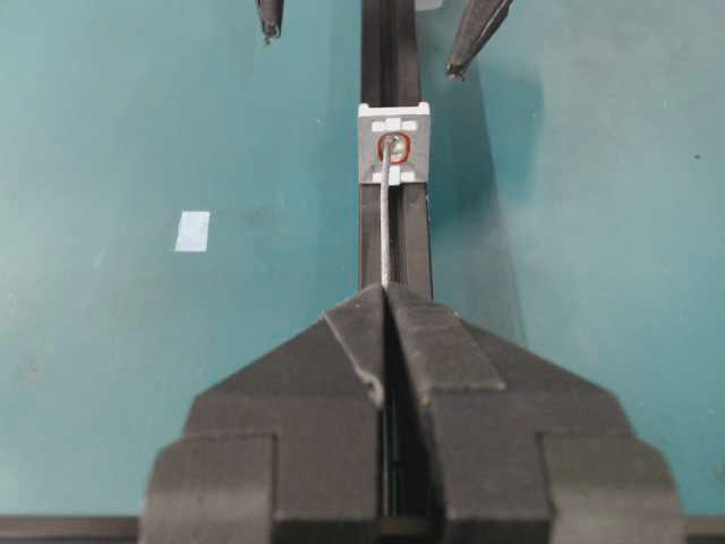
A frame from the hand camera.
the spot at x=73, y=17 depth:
32.6 centimeters
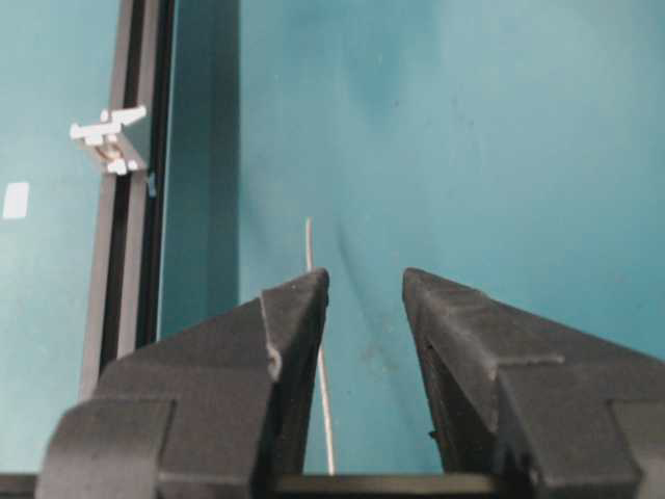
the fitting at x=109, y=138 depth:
24.7 centimeters
